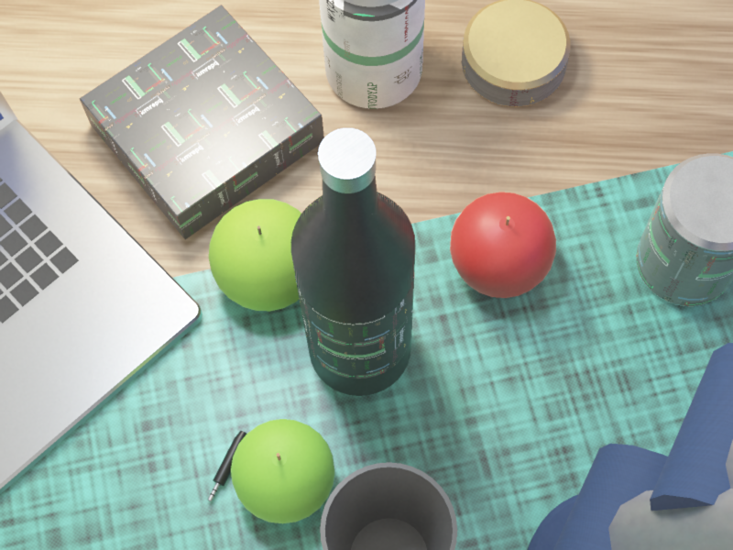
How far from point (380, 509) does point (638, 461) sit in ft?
0.66

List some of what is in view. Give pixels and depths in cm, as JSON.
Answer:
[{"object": "bottle", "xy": [355, 271], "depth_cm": 73.9}, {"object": "box", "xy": [203, 120], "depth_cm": 97.1}]

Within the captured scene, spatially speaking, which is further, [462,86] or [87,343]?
[462,86]

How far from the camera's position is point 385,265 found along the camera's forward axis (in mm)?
745

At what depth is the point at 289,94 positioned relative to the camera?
38.51 inches

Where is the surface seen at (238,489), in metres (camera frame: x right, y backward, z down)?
(-0.086, -0.855, 0.144)

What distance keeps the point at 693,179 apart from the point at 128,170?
0.43m

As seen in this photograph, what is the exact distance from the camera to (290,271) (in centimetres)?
89.9

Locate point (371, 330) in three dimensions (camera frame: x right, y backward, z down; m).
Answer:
(0.003, -0.805, 0.035)

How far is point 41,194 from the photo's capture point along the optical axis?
0.98 m

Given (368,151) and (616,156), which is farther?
(616,156)

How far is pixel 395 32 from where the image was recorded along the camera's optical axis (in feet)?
3.03

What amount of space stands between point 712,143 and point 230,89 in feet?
1.25

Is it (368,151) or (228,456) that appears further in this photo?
(228,456)

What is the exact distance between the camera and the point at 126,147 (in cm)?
96.3

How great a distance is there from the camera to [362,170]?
0.66 m

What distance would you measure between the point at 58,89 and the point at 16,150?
0.07 m

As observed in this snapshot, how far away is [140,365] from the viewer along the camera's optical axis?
92.8 cm
